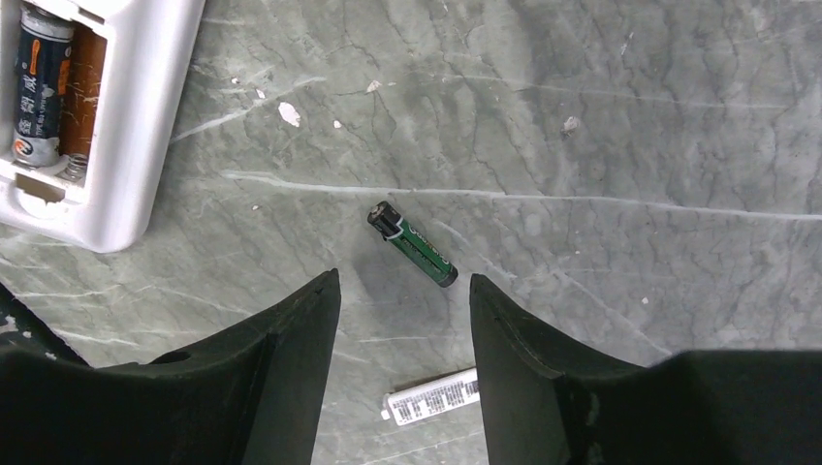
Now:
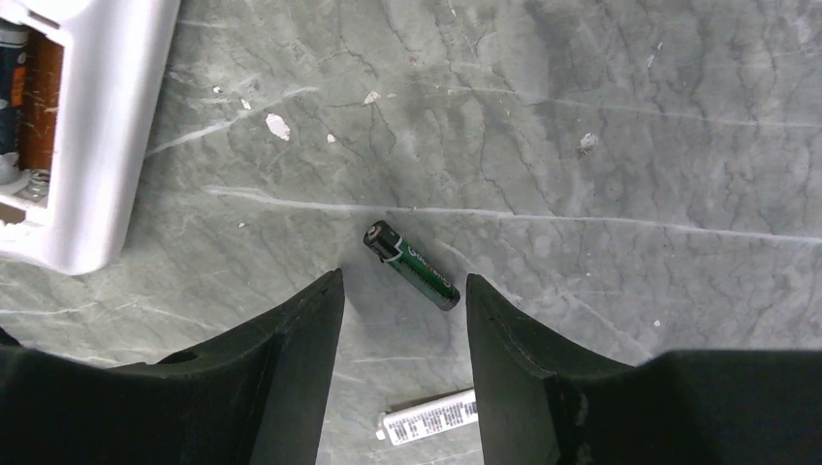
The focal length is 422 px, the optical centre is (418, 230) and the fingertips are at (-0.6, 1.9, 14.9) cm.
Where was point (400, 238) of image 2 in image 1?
[401, 217]
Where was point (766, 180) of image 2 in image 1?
[736, 159]
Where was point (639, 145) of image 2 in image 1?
[618, 127]
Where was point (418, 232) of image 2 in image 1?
[417, 213]
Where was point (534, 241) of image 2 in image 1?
[525, 220]
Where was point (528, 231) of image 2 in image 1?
[519, 210]
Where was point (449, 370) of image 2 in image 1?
[449, 349]
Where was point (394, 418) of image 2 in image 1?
[397, 397]
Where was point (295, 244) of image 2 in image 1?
[304, 225]
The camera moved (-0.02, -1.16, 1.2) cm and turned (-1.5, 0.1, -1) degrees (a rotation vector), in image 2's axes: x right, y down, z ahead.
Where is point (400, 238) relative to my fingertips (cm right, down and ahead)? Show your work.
Match in image 1: (401, 217)
Lens distortion: small
Without the rotation = (401, 217) rotated by (1.5, -0.1, 1) degrees = (401, 206)
Shift in y = 206 − 238 = -32 px
Pixels from centre = 206 − 230 = -24 px
Depth = (focal length × move down − pixels from centre × move ahead) / shift = (422 × (-1.16) − (-24) × 1.2) / (-32) = (-489.52 − (-28.8)) / (-32) = -460.72 / (-32) = 14.4 cm
Right of the camera = (x − centre x) × depth / focal length = (400 − 418) × 14.4 / 422 = -0.6 cm
Down from the camera = (y − centre y) × depth / focal length = (238 − 230) × 14.4 / 422 = 0.3 cm
Offset = (right, down, depth) − fingertips = (-0.6, 0.3, 14.4) − (-0.6, 1.9, 14.9) = (0.0, -1.6, -0.5) cm
Is that point where the fingertips would close? maybe
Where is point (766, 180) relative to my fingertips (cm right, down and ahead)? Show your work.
Match in image 1: (736, 159)
Lens distortion: small
Without the rotation = (736, 159) rotated by (1.5, -0.1, 1) degrees = (738, 153)
Shift in x = 738 − 766 = -28 px
Pixels from centre = 738 − 418 = 320 px
Depth = (focal length × move right − pixels from centre × move ahead) / shift = (422 × (-0.02) − 320 × 1.2) / (-28) = (-8.44 − 384) / (-28) = -392.44 / (-28) = 14.0 cm
Right of the camera ≈ 11.7 cm
Down from the camera ≈ -1.7 cm
Offset = (right, down, depth) − fingertips = (11.7, -1.7, 14.0) − (-0.6, 1.9, 14.9) = (12.3, -3.6, -0.9) cm
Is that point where the fingertips would close? no
